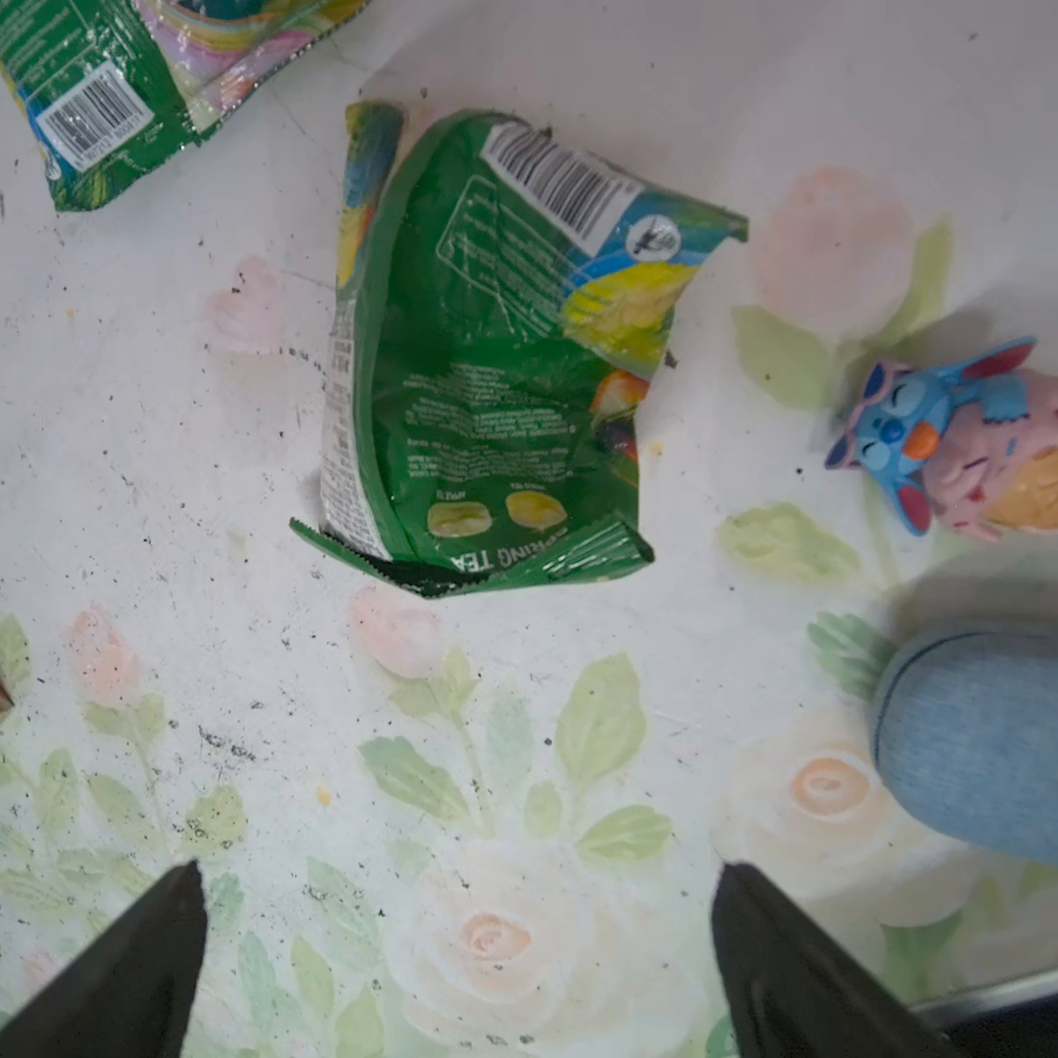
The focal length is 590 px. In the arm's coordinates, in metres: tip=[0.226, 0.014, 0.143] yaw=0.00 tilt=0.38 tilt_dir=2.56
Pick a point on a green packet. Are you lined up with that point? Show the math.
Green packet: pixel (519, 262)
Going straight down, the gripper lands at: (569, 611)
Error right in the image ≈ -0.009 m
Error up in the image ≈ 0.102 m
Image right, in the arm's axes = (cos(yaw), sin(yaw)) = (cos(0.00), sin(0.00)) = (1.000, 0.000)
Image up, in the arm's axes = (-sin(yaw), cos(yaw)) = (0.000, 1.000)
Move = error right · image right + error up · image up = -0.009 · (1.000, 0.000) + 0.102 · (0.000, 1.000) = (-0.009, 0.102) m
New position = tip + move = (0.226, 0.014) + (-0.009, 0.102) = (0.217, 0.116) m
Length of the move = √((-0.009)² + 0.102²) = 0.102 m
Lined up (within 0.02 m)? 0.102 ≥ 0.02, so no
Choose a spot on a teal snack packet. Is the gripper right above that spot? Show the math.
Teal snack packet: pixel (126, 75)
Going straight down, the gripper lands at: (569, 611)
Error right in the image ≈ -0.142 m
Error up in the image ≈ 0.164 m
Image right, in the arm's axes = (cos(yaw), sin(yaw)) = (cos(0.00), sin(0.00)) = (1.000, 0.000)
Image up, in the arm's axes = (-sin(yaw), cos(yaw)) = (0.000, 1.000)
Move = error right · image right + error up · image up = -0.142 · (1.000, 0.000) + 0.164 · (0.000, 1.000) = (-0.142, 0.164) m
New position = tip + move = (0.226, 0.014) + (-0.142, 0.164) = (0.084, 0.178) m
Length of the move = √((-0.142)² + 0.164²) = 0.217 m
Lined up (within 0.02 m)? 0.217 ≥ 0.02, so no
